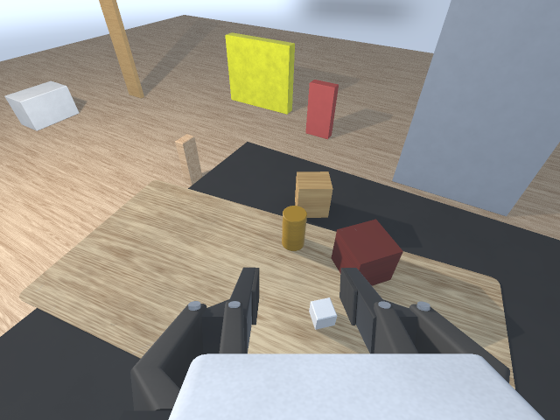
* **camera proximity the surface at (55, 285) vs the surface at (35, 151):** the surface at (55, 285)
* **the cube @ (322, 313) camera distance:** 286 mm
* **farther object (the surface at (261, 189) | the block @ (367, 251)):** the surface at (261, 189)
